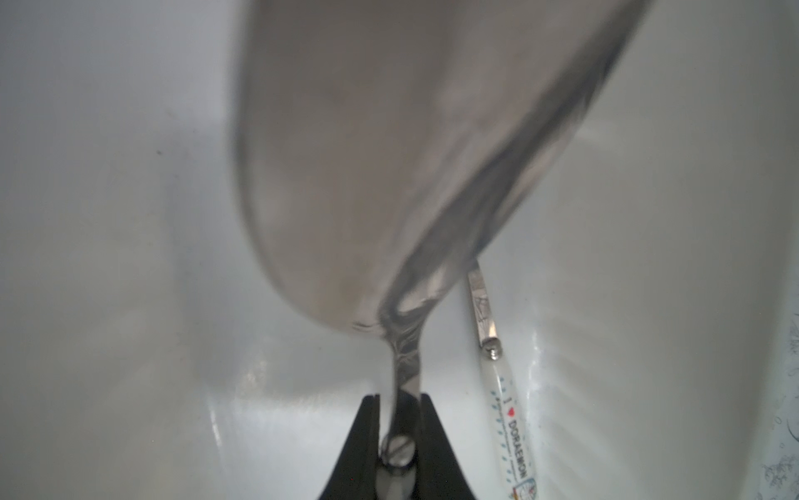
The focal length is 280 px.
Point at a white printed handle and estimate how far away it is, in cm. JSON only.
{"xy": [509, 428], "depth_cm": 11.9}
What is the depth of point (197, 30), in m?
0.076
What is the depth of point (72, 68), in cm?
7.1
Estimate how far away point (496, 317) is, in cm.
11.4
